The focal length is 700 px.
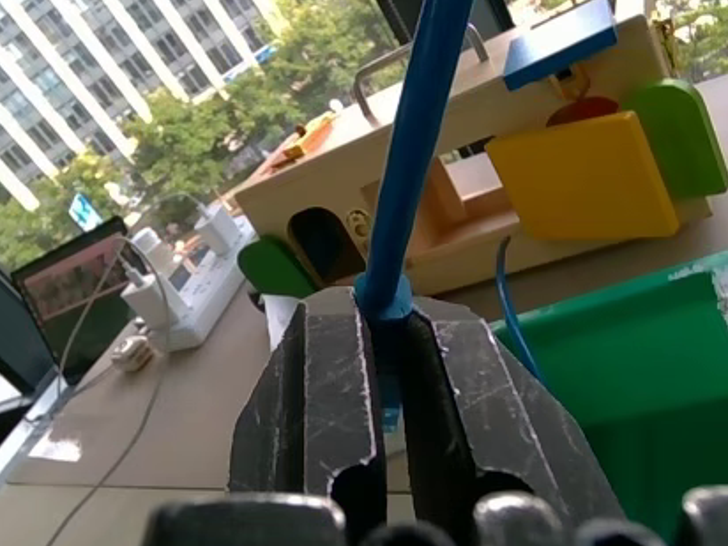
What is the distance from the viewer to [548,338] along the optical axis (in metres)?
0.36

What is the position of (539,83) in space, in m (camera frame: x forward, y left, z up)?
(0.423, -0.104, 0.112)

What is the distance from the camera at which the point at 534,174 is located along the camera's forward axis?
447 mm

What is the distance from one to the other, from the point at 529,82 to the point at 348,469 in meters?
0.38

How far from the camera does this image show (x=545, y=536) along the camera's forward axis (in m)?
0.06

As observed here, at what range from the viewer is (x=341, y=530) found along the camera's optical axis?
59 mm

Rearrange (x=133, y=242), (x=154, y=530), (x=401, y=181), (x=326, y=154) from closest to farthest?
(x=154, y=530), (x=401, y=181), (x=326, y=154), (x=133, y=242)

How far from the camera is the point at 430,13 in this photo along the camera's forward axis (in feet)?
0.25

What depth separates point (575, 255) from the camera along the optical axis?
476 mm

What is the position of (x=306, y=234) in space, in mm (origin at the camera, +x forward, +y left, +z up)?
(573, 48, 31)

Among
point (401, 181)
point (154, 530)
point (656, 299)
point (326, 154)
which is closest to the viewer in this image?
point (154, 530)

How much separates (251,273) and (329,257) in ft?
0.26

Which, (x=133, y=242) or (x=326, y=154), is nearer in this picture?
(x=326, y=154)

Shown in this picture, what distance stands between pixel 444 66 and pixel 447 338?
0.03 metres

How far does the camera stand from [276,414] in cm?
7.1

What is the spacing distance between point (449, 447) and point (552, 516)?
1.2 cm

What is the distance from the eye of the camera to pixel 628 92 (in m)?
0.41

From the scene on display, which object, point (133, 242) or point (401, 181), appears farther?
point (133, 242)

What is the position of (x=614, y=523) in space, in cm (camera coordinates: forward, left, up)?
(6.3, -2.3, -2.3)

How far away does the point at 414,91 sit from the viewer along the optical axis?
3.11 inches

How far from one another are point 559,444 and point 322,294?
3.8 centimetres

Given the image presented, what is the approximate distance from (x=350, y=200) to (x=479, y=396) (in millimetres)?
465
